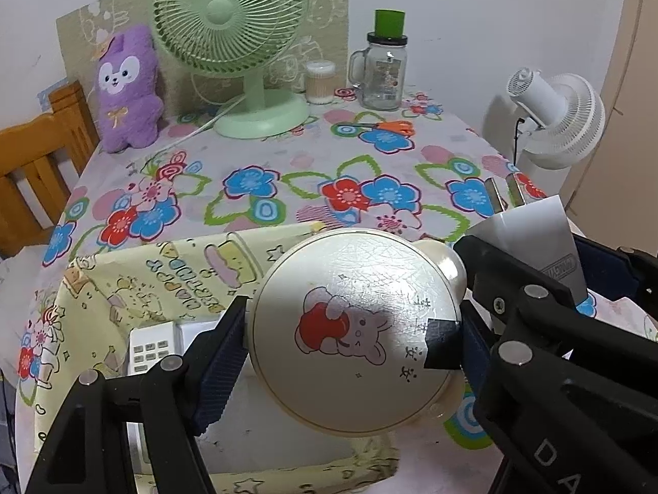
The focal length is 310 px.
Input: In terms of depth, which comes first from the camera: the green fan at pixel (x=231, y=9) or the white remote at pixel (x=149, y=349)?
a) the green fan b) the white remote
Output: b)
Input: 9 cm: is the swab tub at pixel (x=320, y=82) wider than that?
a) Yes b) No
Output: b)
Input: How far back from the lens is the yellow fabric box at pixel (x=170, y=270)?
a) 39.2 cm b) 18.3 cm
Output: b)
